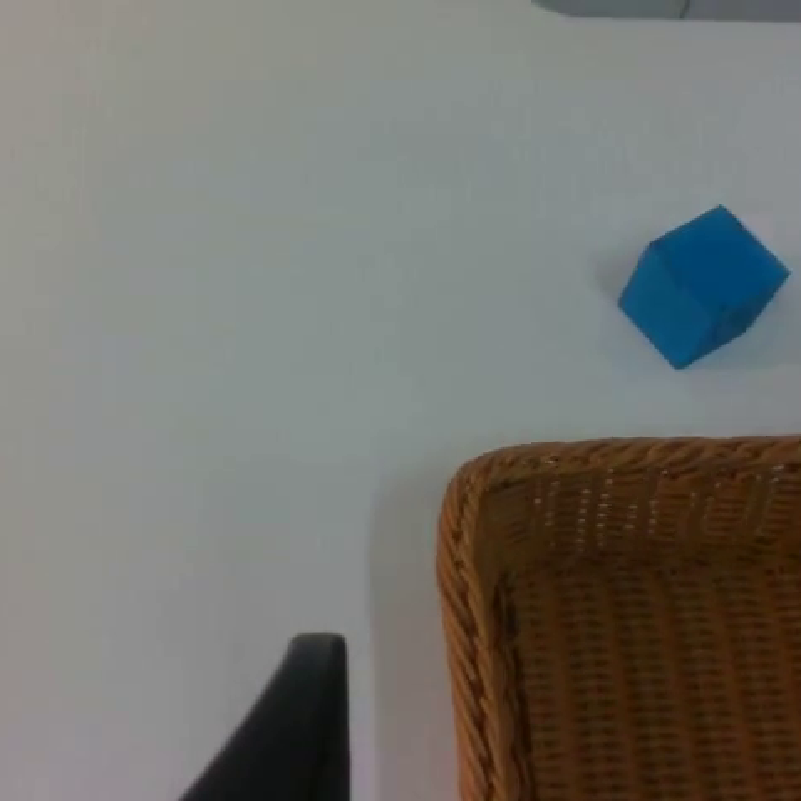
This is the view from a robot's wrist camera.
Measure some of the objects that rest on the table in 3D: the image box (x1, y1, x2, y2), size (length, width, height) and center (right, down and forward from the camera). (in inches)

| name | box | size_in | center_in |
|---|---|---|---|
| blue cube | [620, 206, 789, 369] | [2.1, 2.0, 1.9] | [5.7, -2.0, 20.0] |

